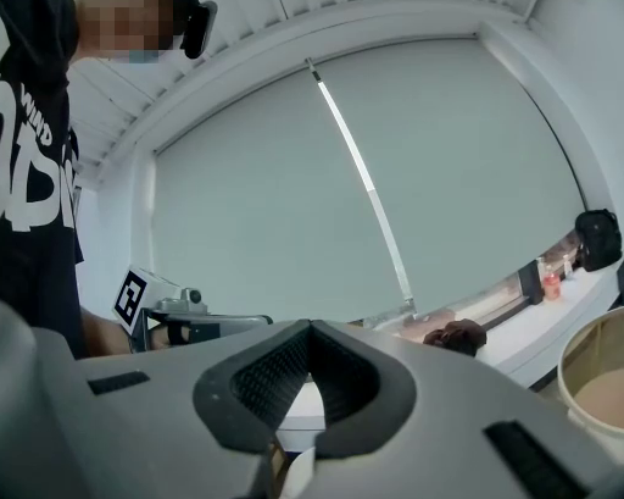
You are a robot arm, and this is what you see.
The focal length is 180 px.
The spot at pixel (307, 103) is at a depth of 1026 millimetres.
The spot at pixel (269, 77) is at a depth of 1103 millimetres.
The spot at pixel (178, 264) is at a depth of 1202 millimetres.
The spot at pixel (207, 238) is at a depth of 1140 millimetres.
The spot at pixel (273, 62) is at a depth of 1004 millimetres.
